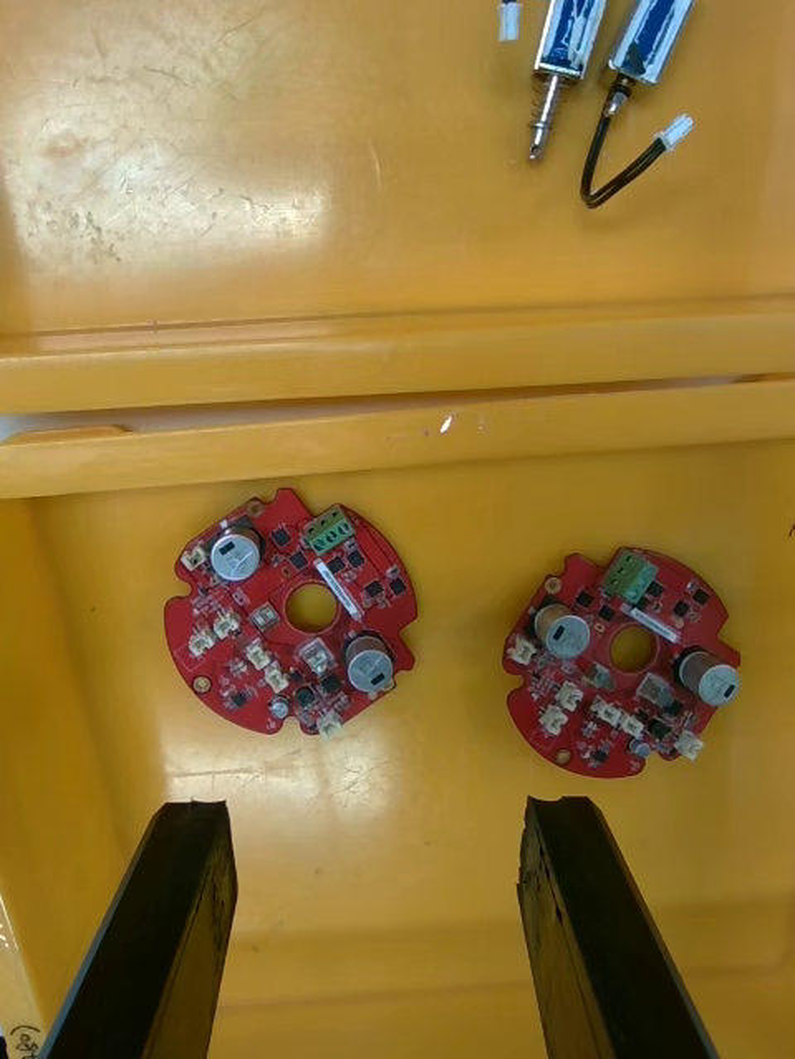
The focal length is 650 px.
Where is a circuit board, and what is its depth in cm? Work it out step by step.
Location: (236, 637)
Edges: (192, 688), (388, 543)
Apparent size = √((388 - 192)² + (688 - 543)²) = 244 px
Actual size ≈ 9.2 cm
Distance from the camera = focal length × actual size / apparent size = 650 × 9.2 / 244 = 24.5 cm
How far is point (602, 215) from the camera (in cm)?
21.2
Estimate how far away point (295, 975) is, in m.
0.304
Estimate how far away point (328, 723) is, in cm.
25.0
